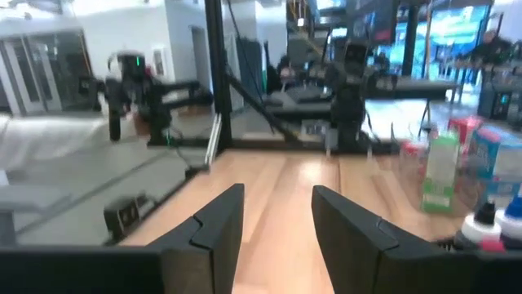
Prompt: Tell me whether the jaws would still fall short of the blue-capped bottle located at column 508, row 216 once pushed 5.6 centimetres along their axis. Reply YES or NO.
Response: YES

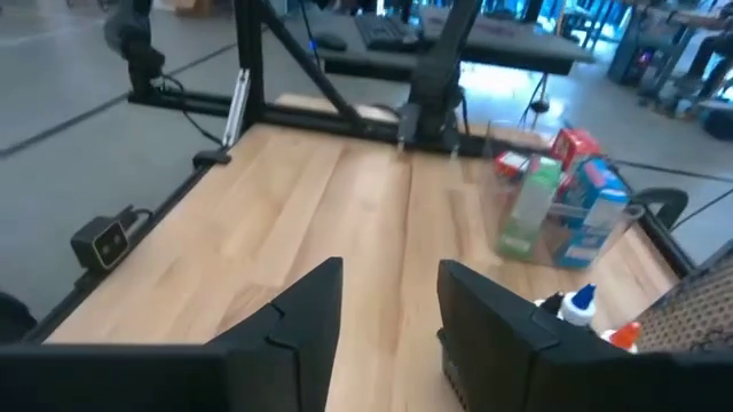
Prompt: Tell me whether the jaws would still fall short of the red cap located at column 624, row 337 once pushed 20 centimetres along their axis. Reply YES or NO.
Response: NO

